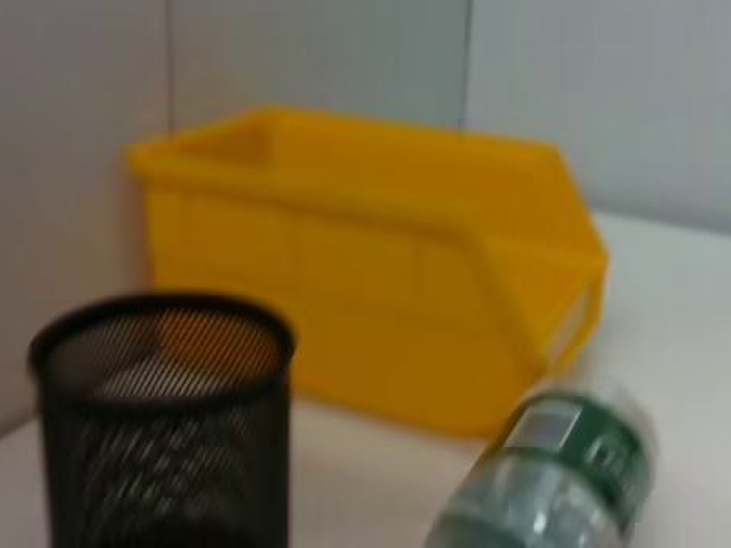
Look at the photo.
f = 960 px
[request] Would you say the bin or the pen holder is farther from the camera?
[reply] The bin
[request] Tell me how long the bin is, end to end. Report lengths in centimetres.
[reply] 24.3 centimetres
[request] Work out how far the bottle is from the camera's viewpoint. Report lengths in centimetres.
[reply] 32.7 centimetres
